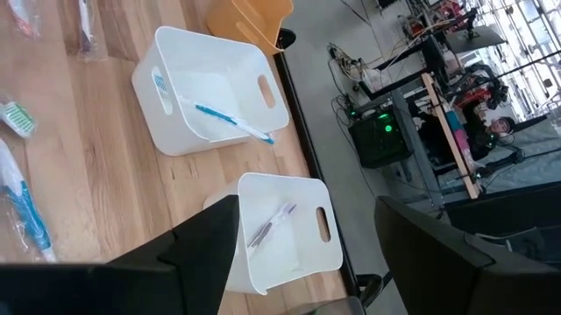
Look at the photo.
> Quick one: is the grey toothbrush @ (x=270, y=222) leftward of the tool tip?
Yes
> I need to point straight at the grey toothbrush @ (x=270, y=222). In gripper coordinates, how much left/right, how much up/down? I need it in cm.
2.7 to the left, 19.7 down
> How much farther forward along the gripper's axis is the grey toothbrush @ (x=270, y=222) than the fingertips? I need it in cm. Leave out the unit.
29.1
